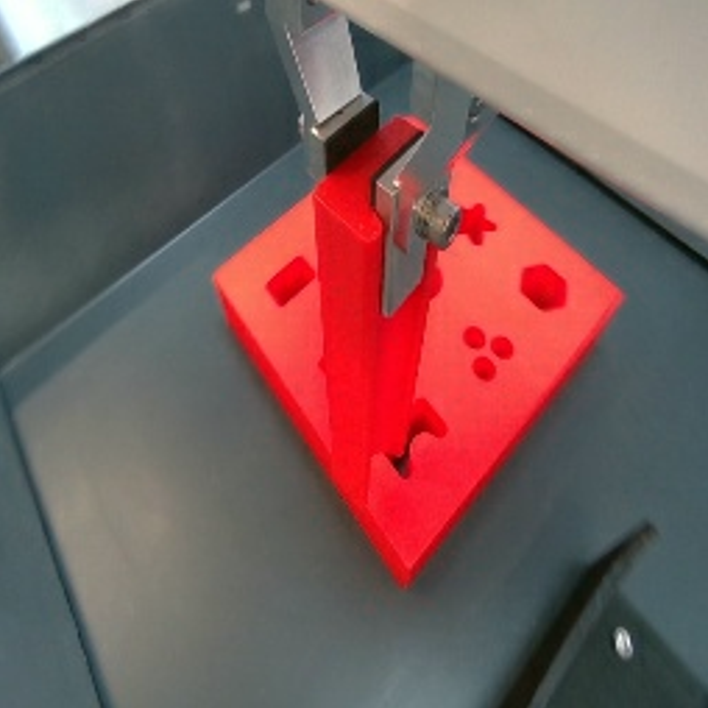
[request] Along the viewing direction, how far away is the spot at pixel (45, 436), in cm?
[reply] 34.8 centimetres
[request] Please report the distance between the lens and the spot at pixel (324, 227). Report lengths in cm.
[reply] 13.1 centimetres
[request] Does the gap between the lens and the spot at pixel (377, 213) exceed 6 centimetres? Write 1 for yes and 0 for no.
[reply] 1
[request] What is the depth value of the spot at pixel (188, 369), in cm?
[reply] 37.2 centimetres
[request] Not the pixel distance, the real one: how far is the spot at pixel (377, 213) from the spot at pixel (324, 227), in cm?
[reply] 1.7 centimetres
[request] Camera-to-spot at pixel (302, 280) range, in cm?
[reply] 36.6 centimetres
[request] is the spot at pixel (266, 505) further away than 24 centimetres from cam
Write 1 for yes and 0 for no.
[reply] 1
